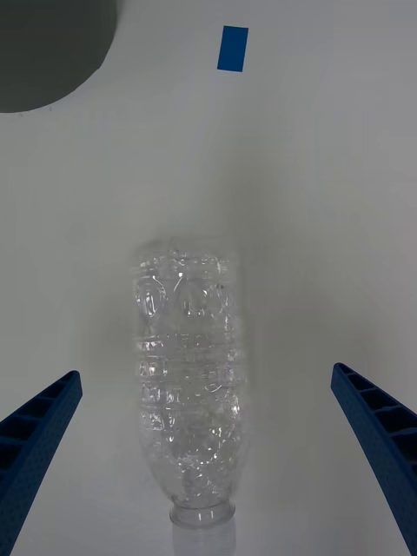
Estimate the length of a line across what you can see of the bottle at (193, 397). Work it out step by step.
Actual size ≈ 16.2 cm
Edges: (182, 240), (202, 527)
Apparent size = sqrt((202 - 182)^2 + (527 - 240)^2) = 288 px
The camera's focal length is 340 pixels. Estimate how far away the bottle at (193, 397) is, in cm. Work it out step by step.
Depth = focal length * actual size / apparent size = 340 * 16.2 / 288 = 19.1 cm
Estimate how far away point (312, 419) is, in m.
0.21
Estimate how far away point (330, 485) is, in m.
0.20
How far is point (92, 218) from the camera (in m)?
0.23
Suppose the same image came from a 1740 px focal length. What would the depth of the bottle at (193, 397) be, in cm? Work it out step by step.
Depth = focal length * actual size / apparent size = 1740 * 16.2 / 288 = 97.9 cm
